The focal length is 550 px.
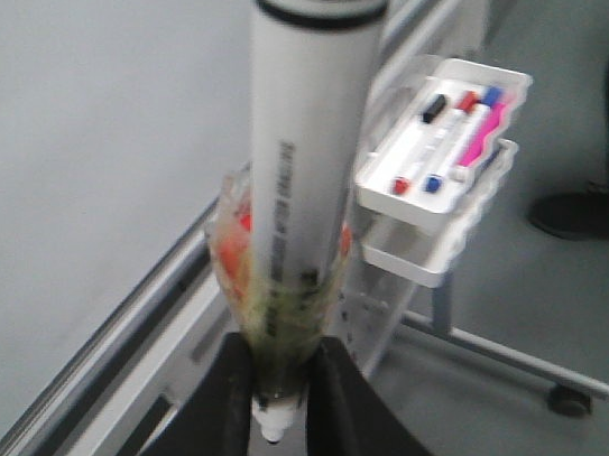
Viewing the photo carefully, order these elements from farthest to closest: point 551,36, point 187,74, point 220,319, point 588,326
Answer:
point 551,36, point 588,326, point 220,319, point 187,74

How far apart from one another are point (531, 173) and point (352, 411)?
4.792 feet

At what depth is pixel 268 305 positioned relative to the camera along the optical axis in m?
0.10

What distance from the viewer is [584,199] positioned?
50.22 inches

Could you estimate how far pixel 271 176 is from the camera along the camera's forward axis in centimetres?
7.5

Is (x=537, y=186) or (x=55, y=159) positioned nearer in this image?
(x=55, y=159)

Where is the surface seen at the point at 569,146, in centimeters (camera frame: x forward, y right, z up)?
(146.1, 68.1, 21.2)

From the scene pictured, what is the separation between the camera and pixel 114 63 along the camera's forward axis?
223mm

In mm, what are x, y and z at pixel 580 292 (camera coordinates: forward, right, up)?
(1184, 572, -135)

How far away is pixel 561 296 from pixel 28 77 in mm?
1191

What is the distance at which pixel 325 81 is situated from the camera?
0.205 feet

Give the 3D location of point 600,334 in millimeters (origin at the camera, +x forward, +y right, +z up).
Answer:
(1120, 579, -208)

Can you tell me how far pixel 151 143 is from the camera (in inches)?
10.02

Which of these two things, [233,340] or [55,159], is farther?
[55,159]

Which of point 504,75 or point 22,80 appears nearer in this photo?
point 22,80

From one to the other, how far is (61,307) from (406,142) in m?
0.37

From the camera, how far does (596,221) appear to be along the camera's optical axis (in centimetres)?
123.7

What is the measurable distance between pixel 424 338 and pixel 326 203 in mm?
1138

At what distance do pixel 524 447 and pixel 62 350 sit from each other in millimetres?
963

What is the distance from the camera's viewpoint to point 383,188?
0.49m

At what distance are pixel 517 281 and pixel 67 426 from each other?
1.12m

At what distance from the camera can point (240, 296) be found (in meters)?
0.10

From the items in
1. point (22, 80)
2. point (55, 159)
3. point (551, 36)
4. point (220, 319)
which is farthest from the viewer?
point (551, 36)
